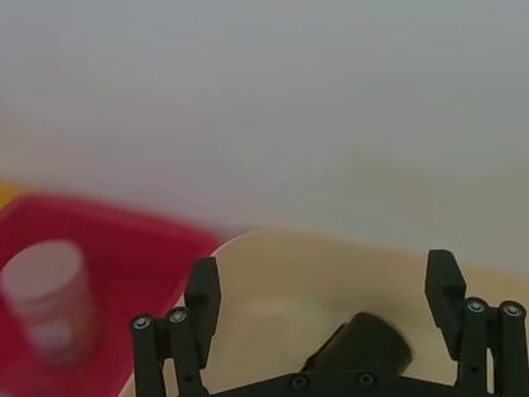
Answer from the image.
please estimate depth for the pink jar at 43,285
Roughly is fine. Approximately 0.31 metres.
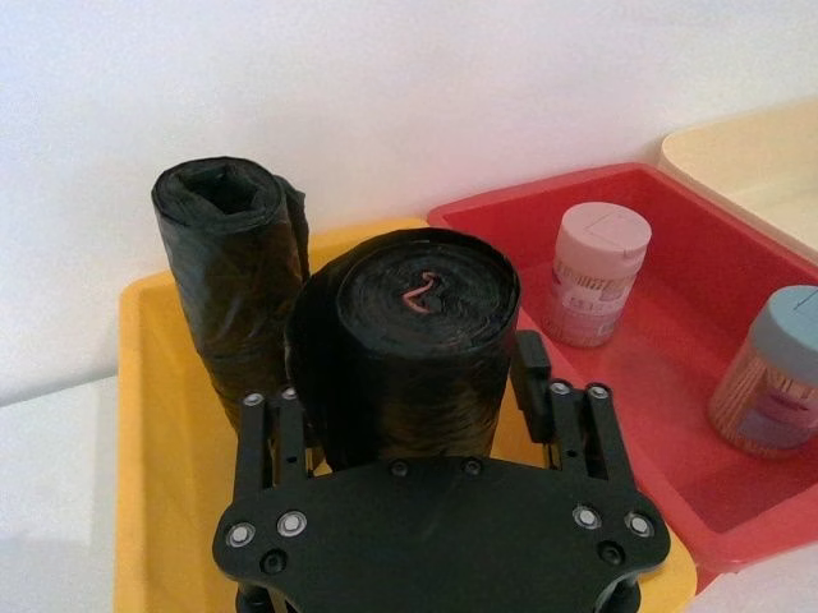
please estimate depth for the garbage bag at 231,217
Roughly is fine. Approximately 0.16 metres.
